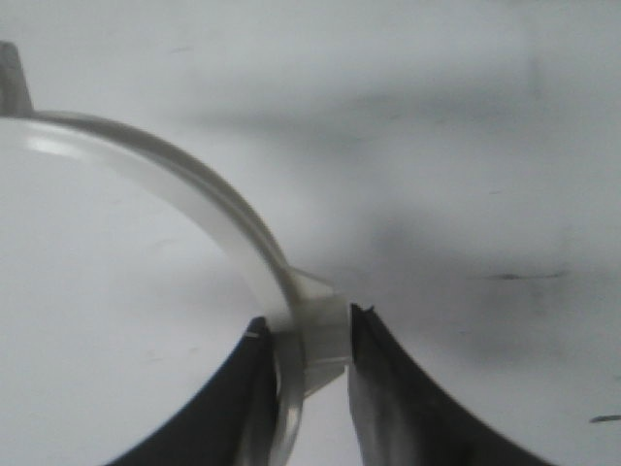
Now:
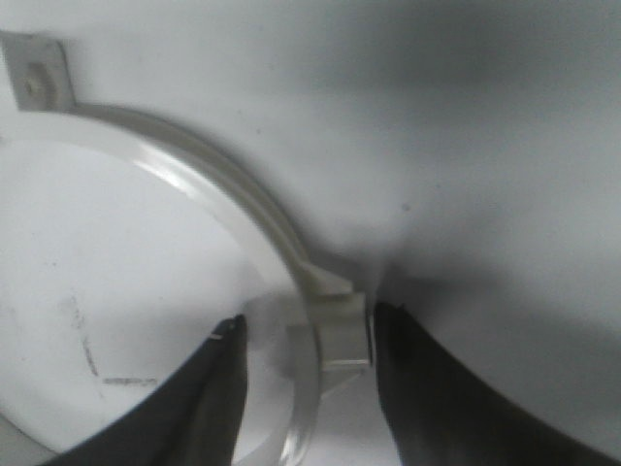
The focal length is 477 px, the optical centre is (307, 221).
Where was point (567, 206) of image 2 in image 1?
[57, 196]
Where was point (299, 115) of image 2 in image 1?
out of view
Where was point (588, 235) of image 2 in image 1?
[71, 212]
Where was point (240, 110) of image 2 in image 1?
out of view
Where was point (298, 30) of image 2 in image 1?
out of view
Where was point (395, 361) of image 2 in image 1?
on the gripper
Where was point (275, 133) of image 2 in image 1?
out of view
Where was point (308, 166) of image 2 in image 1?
out of view
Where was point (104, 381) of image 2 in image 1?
out of view
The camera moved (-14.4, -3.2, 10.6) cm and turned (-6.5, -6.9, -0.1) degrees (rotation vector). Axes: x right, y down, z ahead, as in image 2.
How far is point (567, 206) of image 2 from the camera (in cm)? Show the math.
In image 1: (57, 196)
Lens distortion: small
Without the rotation = (57, 196) rotated by (6.5, 6.9, 0.1) degrees = (124, 144)
Disparity in x = 124 − 567 = -443 px
Pixels from centre = 124 − 307 = -183 px
Depth = (focal length × move right − pixels from centre × move ahead) ÷ disparity = (477 × (-14.4) − (-183) × 10.6) ÷ (-443) = (-6868.8 − (-1939.8)) ÷ (-443) = -4929 ÷ (-443) = 11.1 cm
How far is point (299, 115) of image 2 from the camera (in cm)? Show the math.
In image 1: out of view, so can't triangulate
Depth ≈ 11.4 cm
